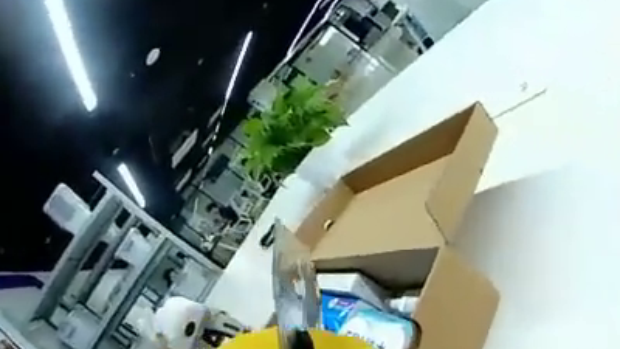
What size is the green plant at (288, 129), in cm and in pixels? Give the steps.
Physical size ≈ 33.3 cm
Edge pixels: (247, 166), (328, 94)
Apparent size = √((328 - 247)² + (166 - 94)²) = 108 px
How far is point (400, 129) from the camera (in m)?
0.784
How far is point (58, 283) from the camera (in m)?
2.087
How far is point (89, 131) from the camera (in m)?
2.974
